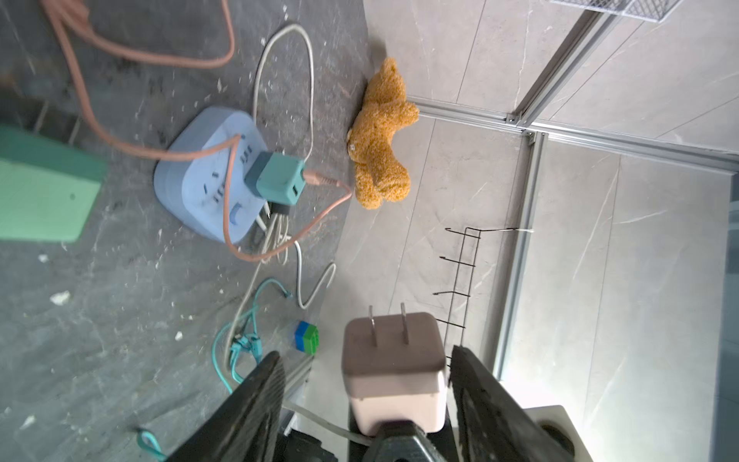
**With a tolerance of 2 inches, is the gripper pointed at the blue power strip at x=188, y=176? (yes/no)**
no

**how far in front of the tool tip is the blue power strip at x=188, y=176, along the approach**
approx. 4.7 inches

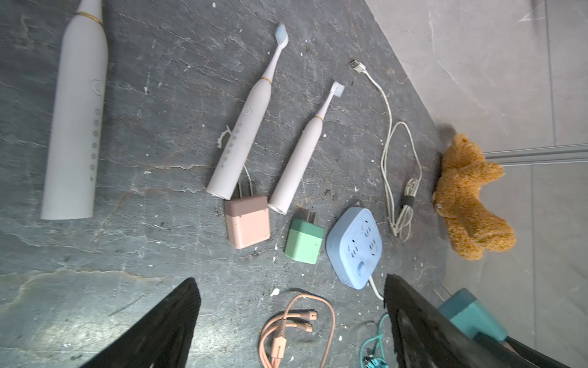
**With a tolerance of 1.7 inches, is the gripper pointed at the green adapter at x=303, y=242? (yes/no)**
no

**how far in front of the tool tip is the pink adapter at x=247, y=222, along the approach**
approx. 4.1 inches

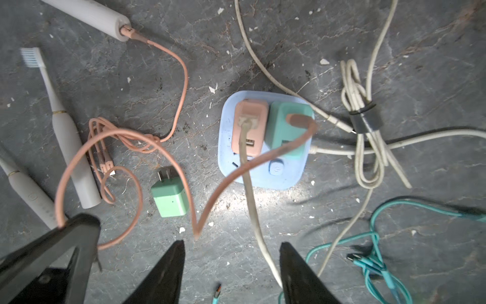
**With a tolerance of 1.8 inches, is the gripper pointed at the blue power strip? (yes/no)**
no

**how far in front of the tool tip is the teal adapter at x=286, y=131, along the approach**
approx. 2.5 inches

